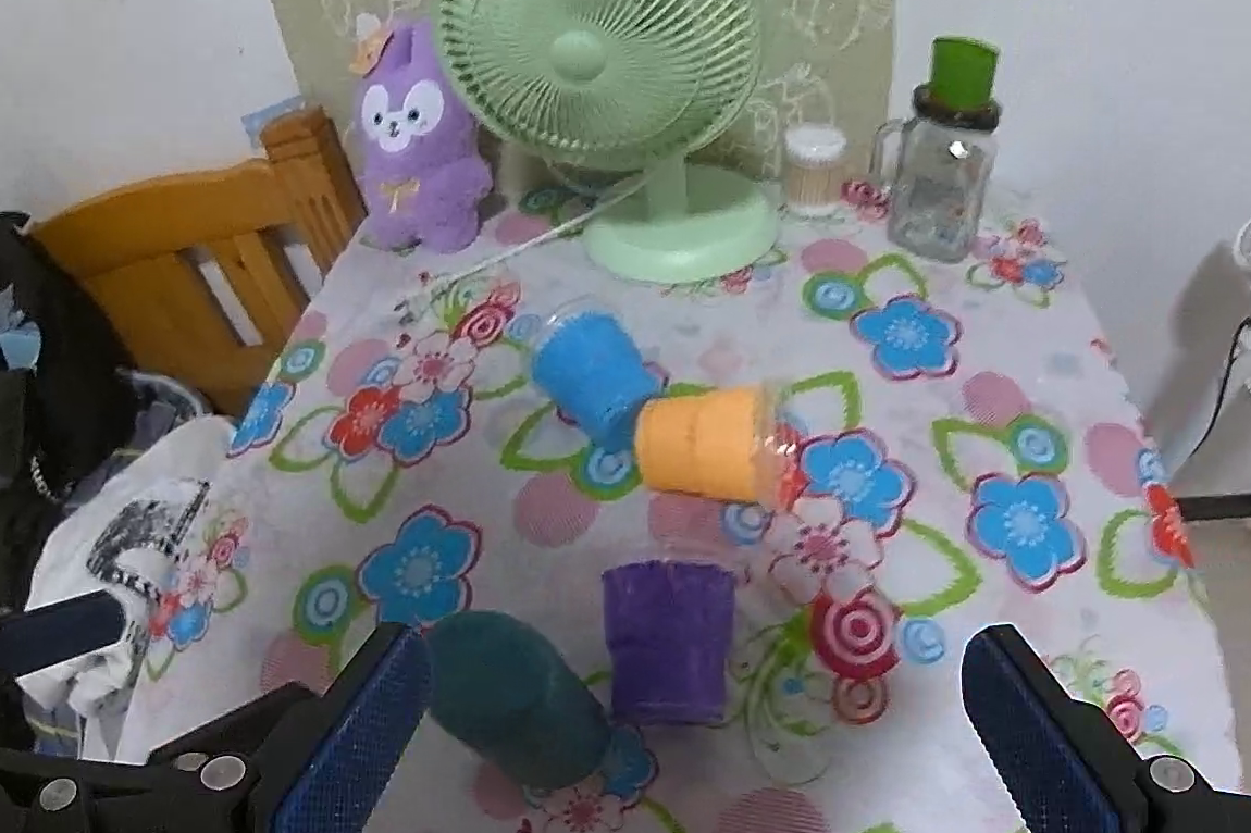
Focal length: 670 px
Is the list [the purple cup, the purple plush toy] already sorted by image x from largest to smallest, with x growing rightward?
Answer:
yes
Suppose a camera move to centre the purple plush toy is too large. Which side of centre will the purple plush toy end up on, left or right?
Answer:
right
